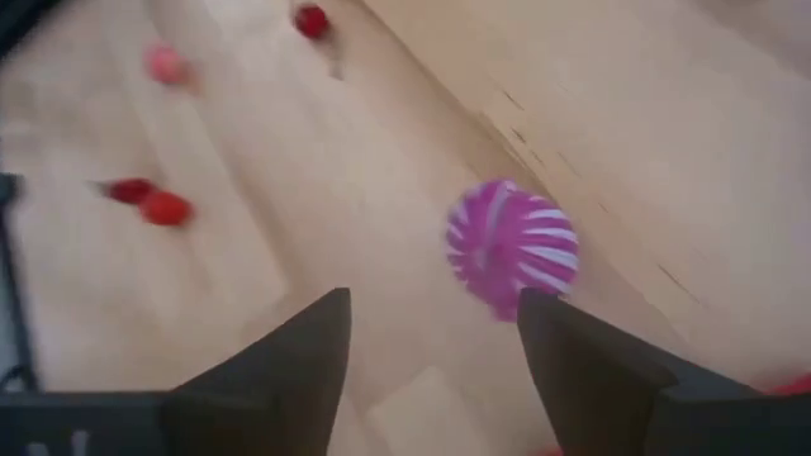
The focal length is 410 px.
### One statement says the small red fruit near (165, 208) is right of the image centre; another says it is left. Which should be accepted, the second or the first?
the second

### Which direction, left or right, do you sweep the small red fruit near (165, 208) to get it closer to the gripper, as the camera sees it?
right

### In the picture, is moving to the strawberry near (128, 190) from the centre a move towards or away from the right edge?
away from

